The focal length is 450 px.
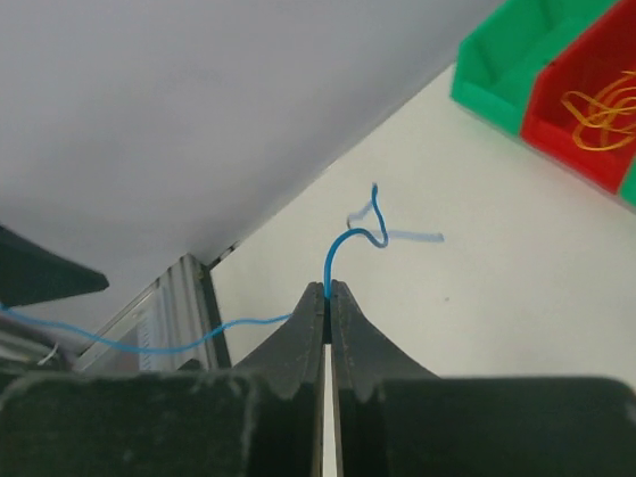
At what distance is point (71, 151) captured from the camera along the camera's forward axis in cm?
59.1

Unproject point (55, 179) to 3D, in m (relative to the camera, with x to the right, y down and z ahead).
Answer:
(-0.355, -0.080, 0.608)

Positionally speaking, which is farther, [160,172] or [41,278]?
[160,172]

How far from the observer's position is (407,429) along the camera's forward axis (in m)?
0.03

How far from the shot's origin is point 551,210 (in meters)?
0.42

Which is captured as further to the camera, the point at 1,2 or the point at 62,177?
the point at 62,177

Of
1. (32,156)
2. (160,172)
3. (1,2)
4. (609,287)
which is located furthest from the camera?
(160,172)

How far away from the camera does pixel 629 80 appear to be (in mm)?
422

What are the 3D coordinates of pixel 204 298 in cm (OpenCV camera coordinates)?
(-17.5, 9.3, 69.0)

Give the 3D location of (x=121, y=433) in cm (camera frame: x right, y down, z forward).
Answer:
(-1.4, 1.4, 3.1)

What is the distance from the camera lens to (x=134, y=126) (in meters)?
0.60

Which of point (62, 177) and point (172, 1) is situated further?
point (62, 177)

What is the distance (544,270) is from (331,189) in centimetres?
31.5

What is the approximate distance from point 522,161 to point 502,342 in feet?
0.66

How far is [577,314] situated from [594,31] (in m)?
0.26

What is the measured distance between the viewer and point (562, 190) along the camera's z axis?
0.43 m

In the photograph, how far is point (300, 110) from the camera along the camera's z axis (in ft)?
2.17

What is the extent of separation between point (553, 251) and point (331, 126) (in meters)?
0.40

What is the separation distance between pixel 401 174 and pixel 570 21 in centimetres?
26.3

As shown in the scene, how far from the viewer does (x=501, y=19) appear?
490 mm

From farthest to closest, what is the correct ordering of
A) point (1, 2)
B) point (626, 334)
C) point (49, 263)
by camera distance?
point (1, 2)
point (626, 334)
point (49, 263)

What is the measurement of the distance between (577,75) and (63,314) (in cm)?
81.3

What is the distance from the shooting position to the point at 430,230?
1.630ft
